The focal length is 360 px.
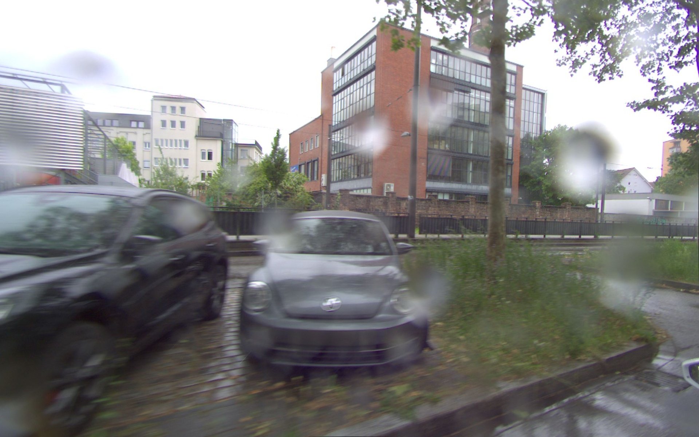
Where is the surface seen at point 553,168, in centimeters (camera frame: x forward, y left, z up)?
(4118, -2317, 587)

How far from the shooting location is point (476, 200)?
29127 mm

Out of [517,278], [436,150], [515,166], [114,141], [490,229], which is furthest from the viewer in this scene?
[114,141]

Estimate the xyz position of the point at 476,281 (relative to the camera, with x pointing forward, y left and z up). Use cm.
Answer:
(556, -193, -90)

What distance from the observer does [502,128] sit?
6.35 metres

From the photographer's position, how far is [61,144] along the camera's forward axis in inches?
783

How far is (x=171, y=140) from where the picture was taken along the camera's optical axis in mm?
73393

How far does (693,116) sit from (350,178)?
90.8 feet

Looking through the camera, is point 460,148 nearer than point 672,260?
No

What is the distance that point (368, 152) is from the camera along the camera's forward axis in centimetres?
3335

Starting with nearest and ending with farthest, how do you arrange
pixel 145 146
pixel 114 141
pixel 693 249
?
pixel 693 249 → pixel 114 141 → pixel 145 146

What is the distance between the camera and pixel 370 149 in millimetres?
33289

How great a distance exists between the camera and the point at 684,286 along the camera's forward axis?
818 centimetres

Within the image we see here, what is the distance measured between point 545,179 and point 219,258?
144ft

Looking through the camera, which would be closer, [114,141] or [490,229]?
[490,229]

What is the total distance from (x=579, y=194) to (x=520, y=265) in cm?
4289

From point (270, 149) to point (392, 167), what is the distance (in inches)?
540

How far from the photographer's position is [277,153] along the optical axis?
23.0 meters

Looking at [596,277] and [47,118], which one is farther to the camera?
[47,118]

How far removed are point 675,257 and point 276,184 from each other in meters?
21.6

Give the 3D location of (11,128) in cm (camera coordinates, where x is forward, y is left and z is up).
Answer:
(1886, 1793, 471)

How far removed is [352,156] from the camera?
3647cm

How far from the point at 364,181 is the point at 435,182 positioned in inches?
287
